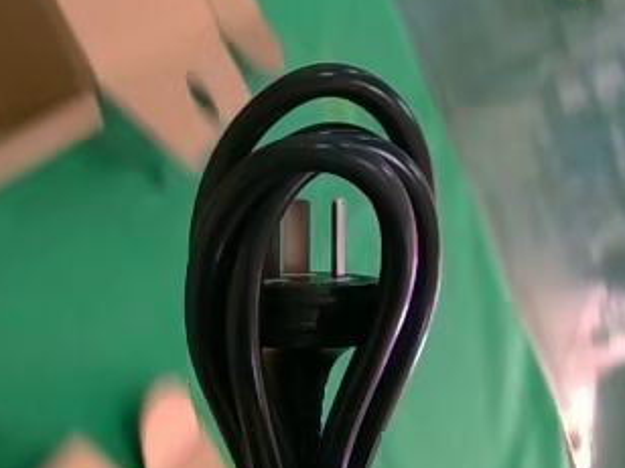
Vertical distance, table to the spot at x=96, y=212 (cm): 0
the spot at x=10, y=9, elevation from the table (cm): 3
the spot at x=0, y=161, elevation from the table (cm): 4
